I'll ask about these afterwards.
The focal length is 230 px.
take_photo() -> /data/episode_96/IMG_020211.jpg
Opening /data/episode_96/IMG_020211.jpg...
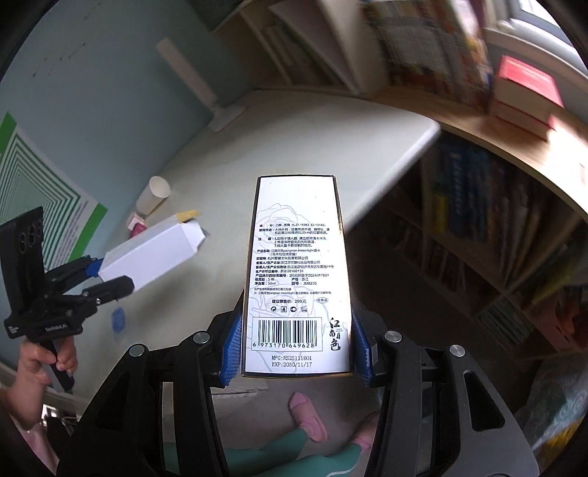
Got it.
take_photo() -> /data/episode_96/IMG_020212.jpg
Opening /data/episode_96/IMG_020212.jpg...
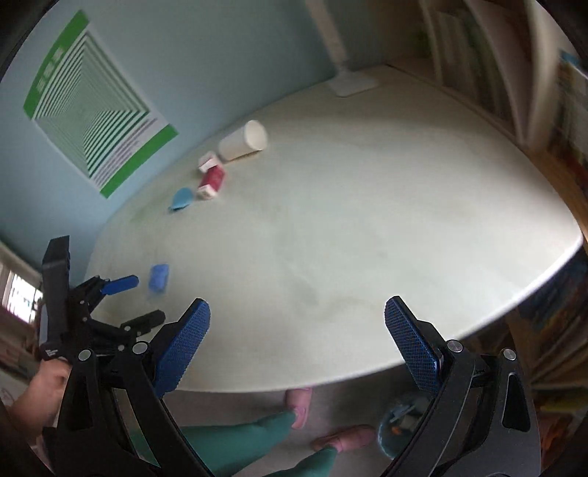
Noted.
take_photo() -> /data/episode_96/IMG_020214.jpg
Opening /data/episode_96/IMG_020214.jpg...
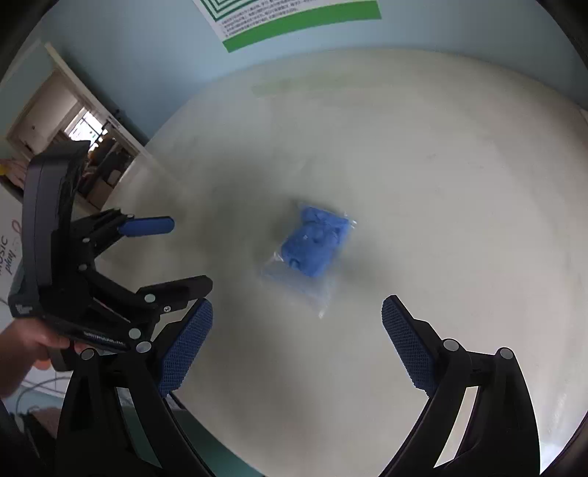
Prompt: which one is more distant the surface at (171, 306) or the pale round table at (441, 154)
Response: pale round table at (441, 154)

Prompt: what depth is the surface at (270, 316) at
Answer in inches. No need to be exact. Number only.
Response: 6

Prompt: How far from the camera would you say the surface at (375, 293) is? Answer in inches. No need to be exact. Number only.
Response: 5

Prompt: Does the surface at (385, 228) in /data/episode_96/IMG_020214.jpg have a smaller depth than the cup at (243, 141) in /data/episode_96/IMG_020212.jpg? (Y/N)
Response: Y

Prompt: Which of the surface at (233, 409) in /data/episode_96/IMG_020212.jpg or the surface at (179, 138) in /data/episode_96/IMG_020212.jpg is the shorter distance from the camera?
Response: surface at (179, 138) in /data/episode_96/IMG_020212.jpg

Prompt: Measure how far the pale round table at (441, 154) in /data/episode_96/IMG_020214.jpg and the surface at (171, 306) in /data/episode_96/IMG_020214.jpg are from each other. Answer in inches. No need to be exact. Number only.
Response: 10

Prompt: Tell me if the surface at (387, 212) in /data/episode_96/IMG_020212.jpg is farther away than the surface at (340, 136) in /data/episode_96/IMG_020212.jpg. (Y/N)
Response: N

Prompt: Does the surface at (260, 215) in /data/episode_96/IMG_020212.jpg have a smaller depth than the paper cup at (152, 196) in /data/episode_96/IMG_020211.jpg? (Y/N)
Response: Y

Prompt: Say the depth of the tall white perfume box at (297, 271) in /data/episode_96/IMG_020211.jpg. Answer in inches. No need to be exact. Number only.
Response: 4

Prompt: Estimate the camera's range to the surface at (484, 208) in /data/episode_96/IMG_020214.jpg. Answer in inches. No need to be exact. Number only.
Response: 5

